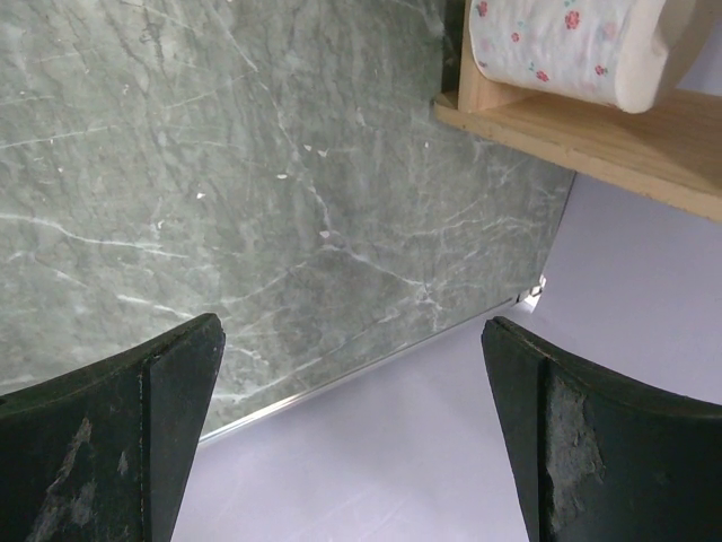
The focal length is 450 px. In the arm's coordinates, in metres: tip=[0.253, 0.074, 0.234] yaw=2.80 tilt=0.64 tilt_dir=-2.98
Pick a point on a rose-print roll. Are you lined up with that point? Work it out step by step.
Rose-print roll: at (617, 53)
Going straight down, the gripper lands at: (185, 138)
Error right in the picture: about 0.202 m
Error up in the picture: about 0.061 m
Picture right, in the arm's axes = (cos(yaw), sin(yaw)) = (cos(2.80), sin(2.80)) = (-0.942, 0.335)
Picture up, in the arm's axes = (-sin(yaw), cos(yaw)) = (-0.335, -0.942)
Move = error right * picture right + error up * picture up = 0.202 * (-0.942, 0.335) + 0.061 * (-0.335, -0.942) = (-0.211, 0.010) m
Goal = tip + move = (0.253, 0.074) + (-0.211, 0.010) = (0.042, 0.084) m
Distance to move = sqrt((-0.211)^2 + 0.010^2) = 0.211 m
Lined up (within 0.02 m)? 0.211 >= 0.02, so no
